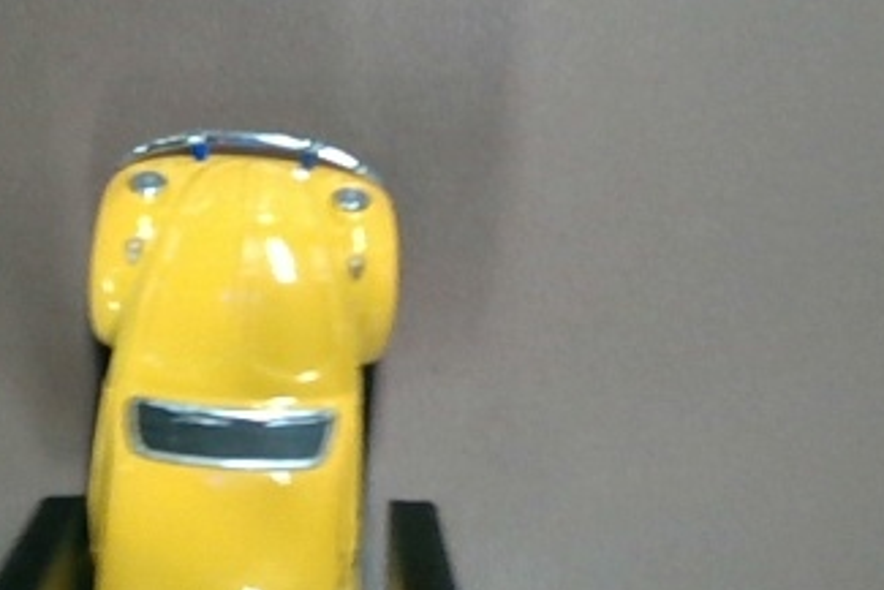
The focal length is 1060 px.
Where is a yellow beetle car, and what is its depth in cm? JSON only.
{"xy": [240, 286], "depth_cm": 14.3}
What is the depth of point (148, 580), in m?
0.142
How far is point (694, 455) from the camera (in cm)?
18.6
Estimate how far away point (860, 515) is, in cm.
18.8
